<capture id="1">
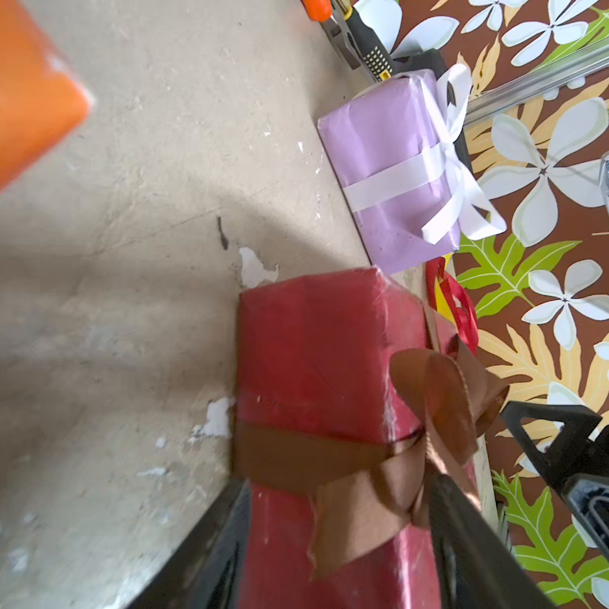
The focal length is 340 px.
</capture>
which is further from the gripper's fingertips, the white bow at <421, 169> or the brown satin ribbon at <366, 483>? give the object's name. white bow
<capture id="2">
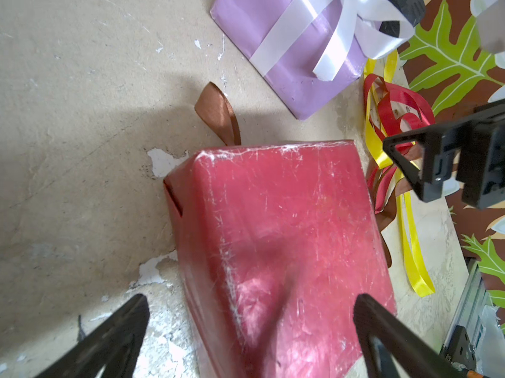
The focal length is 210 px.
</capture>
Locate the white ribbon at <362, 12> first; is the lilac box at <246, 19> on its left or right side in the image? left
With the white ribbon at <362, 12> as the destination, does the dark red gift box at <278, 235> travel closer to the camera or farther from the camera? farther
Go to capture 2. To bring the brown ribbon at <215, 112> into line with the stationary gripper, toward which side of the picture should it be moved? right
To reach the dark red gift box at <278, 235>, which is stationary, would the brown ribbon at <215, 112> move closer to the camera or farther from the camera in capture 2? closer
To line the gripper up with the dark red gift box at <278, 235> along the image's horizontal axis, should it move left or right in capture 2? right
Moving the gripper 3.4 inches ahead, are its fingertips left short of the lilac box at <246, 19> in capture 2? yes
